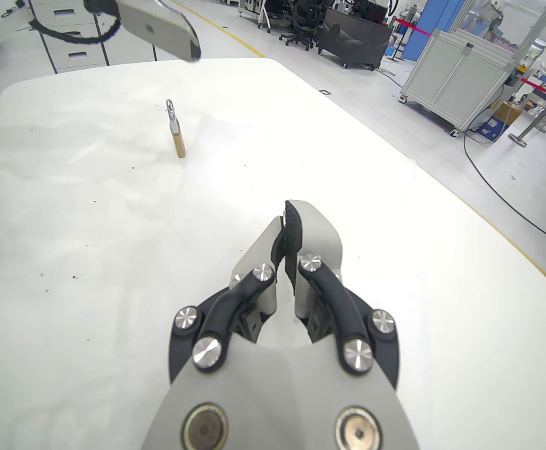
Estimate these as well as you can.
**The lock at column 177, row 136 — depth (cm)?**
25cm

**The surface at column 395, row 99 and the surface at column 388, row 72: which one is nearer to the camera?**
the surface at column 395, row 99

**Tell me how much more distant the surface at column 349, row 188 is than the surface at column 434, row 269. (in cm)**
6cm

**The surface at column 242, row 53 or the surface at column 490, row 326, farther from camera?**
the surface at column 242, row 53

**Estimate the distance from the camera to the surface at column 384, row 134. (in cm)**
209cm

